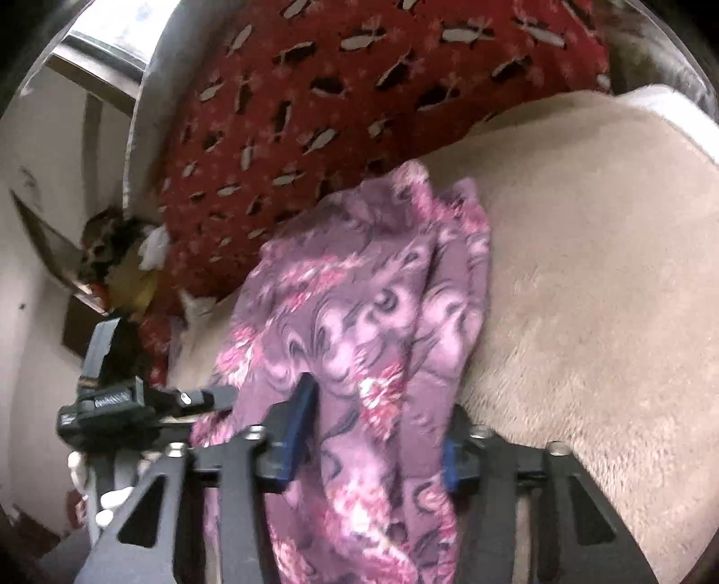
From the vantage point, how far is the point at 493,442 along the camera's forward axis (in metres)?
0.07

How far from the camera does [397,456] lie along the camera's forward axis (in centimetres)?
8.6

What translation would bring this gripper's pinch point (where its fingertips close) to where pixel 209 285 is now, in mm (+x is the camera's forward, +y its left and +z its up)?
(518, 400, 88)

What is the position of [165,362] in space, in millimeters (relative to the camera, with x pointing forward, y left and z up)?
(829, 730, -211)

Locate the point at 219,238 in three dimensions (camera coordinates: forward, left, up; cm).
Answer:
(48.8, 28.3, 13.4)

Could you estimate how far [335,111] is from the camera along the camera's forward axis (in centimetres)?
25.9

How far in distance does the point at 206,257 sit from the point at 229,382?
45.5cm

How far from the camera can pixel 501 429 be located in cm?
7.1

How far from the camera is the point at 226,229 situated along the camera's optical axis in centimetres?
46.4

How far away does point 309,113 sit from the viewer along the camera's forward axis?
0.27 m

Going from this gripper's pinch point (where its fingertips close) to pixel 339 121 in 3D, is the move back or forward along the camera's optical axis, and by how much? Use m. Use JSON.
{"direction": "forward", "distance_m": 0.141}

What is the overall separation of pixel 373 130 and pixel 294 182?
0.457 feet

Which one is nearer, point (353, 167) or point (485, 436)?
point (485, 436)

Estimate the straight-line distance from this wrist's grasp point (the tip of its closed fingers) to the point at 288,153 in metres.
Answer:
0.32

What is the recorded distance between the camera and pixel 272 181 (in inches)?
14.13

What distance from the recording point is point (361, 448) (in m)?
0.09

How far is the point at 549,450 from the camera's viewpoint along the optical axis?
61 millimetres

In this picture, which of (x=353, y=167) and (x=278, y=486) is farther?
(x=353, y=167)

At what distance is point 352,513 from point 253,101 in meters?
0.39

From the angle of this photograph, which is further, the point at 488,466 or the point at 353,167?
the point at 353,167

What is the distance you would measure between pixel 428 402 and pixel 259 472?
59 millimetres

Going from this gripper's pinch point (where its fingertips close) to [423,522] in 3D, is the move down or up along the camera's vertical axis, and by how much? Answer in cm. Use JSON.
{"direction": "down", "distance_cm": 3.6}

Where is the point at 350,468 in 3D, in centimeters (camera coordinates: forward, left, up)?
(9.1, 0.4, -6.1)

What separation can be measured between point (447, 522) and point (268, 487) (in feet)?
0.19

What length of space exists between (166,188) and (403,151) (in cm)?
43.1

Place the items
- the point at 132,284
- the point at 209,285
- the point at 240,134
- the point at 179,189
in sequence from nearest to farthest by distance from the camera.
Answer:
the point at 240,134, the point at 179,189, the point at 209,285, the point at 132,284

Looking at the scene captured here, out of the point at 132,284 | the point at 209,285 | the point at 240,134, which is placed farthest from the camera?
the point at 132,284
